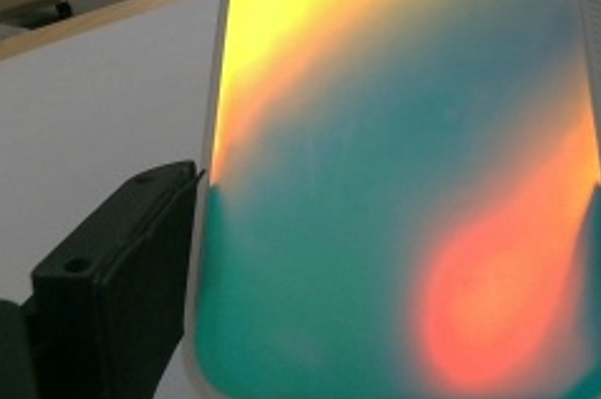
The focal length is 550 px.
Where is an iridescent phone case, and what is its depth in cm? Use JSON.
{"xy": [407, 276], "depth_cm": 8.4}
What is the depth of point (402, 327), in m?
0.081
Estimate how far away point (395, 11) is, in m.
0.097
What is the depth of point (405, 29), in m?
0.095
